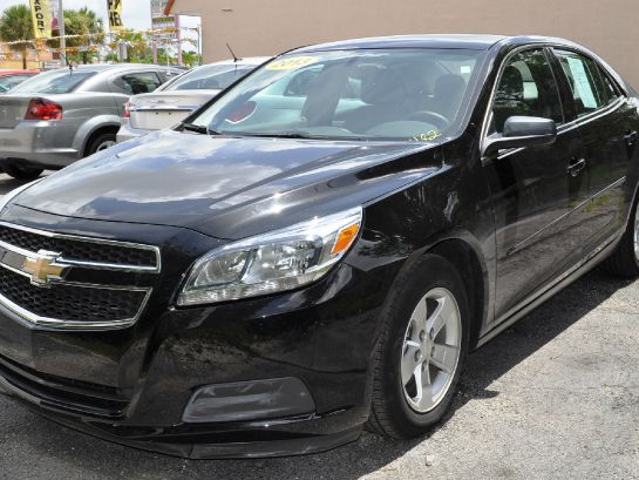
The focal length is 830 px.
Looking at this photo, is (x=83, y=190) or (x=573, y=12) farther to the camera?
(x=573, y=12)

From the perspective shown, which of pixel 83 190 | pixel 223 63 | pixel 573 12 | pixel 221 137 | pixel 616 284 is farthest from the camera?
pixel 573 12

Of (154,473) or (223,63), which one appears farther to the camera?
(223,63)

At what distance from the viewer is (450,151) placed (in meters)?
3.54

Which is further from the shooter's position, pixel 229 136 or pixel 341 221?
pixel 229 136

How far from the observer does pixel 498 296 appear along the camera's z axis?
3798 millimetres

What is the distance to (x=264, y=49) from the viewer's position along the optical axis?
71.1 feet

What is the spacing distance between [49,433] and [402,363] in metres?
1.54

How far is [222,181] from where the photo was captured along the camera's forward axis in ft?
10.6

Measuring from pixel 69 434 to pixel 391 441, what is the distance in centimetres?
135

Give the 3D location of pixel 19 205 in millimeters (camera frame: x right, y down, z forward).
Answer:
(-1202, -136, 3327)

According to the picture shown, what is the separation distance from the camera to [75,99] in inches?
394

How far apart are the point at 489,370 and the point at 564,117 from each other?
56.6 inches

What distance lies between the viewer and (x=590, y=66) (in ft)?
17.1

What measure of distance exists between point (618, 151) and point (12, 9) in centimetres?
5790

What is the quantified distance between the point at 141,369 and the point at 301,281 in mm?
608

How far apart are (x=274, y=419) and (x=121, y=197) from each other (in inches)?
40.6

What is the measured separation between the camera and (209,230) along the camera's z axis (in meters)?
2.84

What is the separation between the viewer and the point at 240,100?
180 inches

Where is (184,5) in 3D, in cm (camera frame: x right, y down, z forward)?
(-370, -643, 2282)

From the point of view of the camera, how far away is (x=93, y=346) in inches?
111

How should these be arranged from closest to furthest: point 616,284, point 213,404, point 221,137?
point 213,404
point 221,137
point 616,284

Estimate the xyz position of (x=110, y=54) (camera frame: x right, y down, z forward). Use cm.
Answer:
(-846, -751, 3370)
